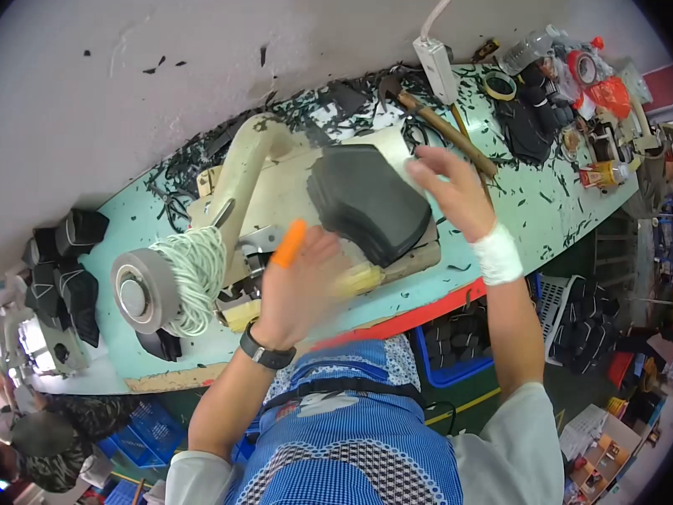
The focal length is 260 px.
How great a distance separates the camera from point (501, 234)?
232mm

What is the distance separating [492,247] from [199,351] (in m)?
0.61

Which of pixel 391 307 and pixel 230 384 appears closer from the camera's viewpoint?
pixel 230 384

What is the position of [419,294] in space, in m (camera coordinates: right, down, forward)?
(0.171, 0.085, 0.509)

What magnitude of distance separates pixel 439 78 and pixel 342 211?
1.139 feet

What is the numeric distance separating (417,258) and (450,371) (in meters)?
0.98

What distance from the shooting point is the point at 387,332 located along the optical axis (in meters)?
0.51

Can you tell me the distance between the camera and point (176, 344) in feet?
1.60

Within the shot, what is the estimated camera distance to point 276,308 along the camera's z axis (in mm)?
242

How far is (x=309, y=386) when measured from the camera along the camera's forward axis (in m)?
0.36

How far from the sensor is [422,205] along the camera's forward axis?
294 mm

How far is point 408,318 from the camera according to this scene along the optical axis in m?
0.51

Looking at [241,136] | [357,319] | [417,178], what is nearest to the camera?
[241,136]

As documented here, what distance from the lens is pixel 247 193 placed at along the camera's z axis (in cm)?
24.2

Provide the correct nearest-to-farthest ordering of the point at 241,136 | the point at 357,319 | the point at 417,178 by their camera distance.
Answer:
1. the point at 241,136
2. the point at 417,178
3. the point at 357,319

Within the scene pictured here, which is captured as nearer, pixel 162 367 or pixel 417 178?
pixel 417 178

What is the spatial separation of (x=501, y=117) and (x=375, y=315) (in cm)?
55.2

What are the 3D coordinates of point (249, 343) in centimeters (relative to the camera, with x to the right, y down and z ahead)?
(-9.0, 9.5, 24.7)

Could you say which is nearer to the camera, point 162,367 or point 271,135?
point 271,135

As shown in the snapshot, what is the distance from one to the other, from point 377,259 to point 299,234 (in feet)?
0.40

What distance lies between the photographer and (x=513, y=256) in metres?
0.23

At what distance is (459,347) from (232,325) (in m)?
1.06

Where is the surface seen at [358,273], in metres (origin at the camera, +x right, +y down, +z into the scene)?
(0.031, 0.029, 0.355)
